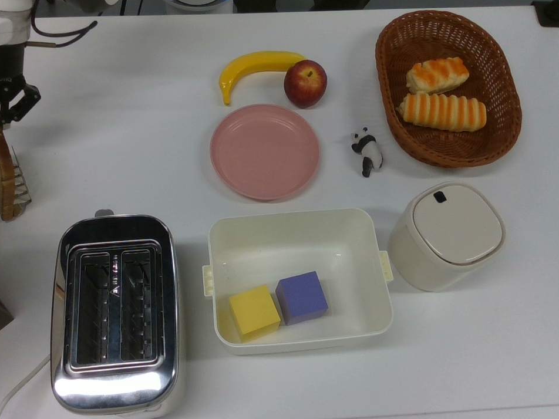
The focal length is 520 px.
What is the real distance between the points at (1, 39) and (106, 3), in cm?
15.2
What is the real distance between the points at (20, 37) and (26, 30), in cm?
1.4
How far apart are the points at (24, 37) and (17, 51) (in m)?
0.024
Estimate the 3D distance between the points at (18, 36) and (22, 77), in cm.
8.3
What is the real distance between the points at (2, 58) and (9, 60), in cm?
1.0
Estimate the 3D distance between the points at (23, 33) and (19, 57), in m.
0.040
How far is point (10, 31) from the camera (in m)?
0.708
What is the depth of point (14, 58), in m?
0.747
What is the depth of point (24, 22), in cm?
72.3
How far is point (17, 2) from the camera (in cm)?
69.6
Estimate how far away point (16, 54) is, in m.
0.747
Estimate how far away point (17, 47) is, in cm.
75.0
